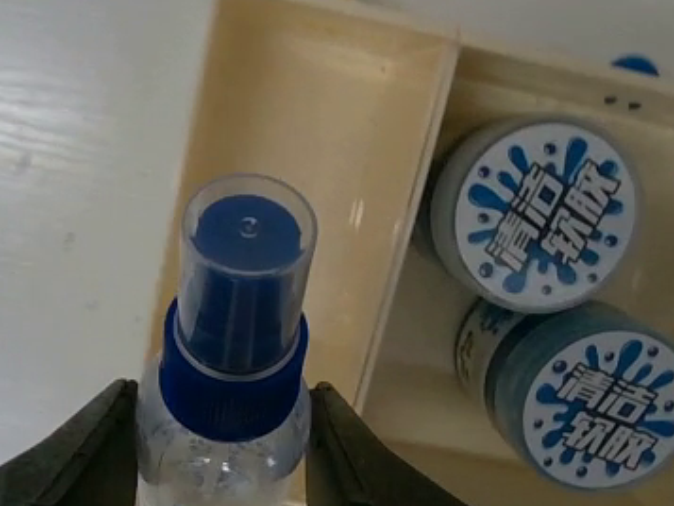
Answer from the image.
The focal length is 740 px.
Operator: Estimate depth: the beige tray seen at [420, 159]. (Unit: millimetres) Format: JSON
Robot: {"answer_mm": 240}
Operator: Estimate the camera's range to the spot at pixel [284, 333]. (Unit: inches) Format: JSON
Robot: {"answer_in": 4.1}
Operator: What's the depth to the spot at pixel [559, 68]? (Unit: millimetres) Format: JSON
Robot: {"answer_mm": 239}
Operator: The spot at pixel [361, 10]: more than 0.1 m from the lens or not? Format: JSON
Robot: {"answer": true}
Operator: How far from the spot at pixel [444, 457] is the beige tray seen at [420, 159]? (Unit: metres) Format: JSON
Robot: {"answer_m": 0.152}
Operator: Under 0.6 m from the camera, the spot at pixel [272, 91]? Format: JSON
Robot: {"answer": true}
